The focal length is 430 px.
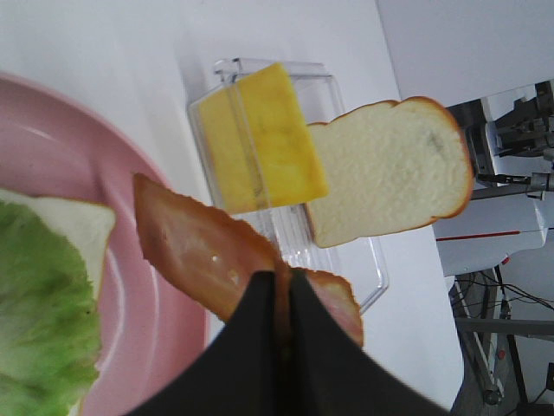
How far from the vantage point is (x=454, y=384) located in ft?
1.94

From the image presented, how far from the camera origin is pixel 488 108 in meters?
1.17

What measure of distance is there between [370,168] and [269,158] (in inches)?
4.39

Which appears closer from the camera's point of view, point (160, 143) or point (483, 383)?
point (160, 143)

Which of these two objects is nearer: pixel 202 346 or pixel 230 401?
pixel 230 401

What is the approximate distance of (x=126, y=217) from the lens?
0.23 m

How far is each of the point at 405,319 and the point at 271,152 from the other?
341 millimetres

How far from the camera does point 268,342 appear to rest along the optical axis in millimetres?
83

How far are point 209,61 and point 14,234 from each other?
0.630ft

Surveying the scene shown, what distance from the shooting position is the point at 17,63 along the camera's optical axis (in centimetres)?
21.1

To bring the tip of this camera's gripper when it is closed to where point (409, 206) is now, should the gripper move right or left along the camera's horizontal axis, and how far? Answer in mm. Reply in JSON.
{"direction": "right", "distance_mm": 102}

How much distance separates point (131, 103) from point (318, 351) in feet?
0.72

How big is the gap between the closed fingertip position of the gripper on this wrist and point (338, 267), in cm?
28.7

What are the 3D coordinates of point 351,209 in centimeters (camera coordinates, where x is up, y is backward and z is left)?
(-1.6, -34.8, -6.2)

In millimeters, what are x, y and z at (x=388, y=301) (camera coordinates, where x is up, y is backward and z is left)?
(-124, -477, -125)

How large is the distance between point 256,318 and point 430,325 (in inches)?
20.95

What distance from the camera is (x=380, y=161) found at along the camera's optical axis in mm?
331

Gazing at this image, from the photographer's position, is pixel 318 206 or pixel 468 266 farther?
pixel 468 266

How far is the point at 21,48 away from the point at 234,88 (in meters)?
0.11

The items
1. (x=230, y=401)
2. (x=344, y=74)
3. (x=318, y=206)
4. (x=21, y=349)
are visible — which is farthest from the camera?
(x=344, y=74)

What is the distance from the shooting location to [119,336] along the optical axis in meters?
0.22

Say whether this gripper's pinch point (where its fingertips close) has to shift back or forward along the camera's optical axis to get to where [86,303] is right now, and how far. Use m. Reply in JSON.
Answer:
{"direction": "forward", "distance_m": 0.061}

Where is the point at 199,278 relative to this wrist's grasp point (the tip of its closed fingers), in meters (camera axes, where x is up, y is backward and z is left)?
(0.005, -0.009, 0.023)

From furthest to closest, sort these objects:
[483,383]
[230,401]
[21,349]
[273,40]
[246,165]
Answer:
[483,383], [273,40], [246,165], [21,349], [230,401]

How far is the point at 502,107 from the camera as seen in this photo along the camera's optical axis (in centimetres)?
124.7

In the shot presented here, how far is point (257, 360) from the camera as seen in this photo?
0.07 meters

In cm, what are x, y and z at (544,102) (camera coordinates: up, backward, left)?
(42.1, -210.3, -131.3)
